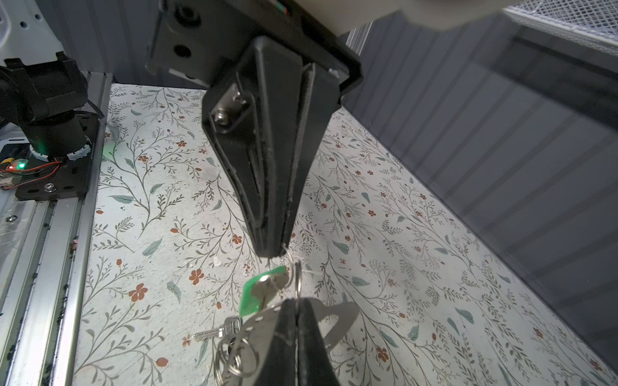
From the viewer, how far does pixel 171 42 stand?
0.298 ft

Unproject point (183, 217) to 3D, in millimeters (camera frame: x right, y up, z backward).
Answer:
(-179, -44, -342)

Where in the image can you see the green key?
(257,294)

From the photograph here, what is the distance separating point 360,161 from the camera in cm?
60.2

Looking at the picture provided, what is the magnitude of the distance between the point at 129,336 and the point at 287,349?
0.863 ft

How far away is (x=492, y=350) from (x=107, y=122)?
0.779 m

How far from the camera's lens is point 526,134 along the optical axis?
449 mm

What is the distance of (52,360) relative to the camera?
206 millimetres

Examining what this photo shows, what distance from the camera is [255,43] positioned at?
80 millimetres

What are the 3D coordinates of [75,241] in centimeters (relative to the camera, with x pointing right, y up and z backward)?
(-28.9, -6.6, -28.1)

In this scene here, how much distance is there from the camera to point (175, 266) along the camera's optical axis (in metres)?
0.290

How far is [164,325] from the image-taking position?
0.246 m

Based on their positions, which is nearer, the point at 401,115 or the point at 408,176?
the point at 408,176

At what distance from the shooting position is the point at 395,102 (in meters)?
0.700

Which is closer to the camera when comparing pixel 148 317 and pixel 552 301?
pixel 148 317

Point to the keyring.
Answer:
(298, 280)

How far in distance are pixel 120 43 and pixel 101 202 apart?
439 mm

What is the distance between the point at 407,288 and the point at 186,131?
53.0 centimetres

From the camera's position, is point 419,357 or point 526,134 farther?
point 526,134
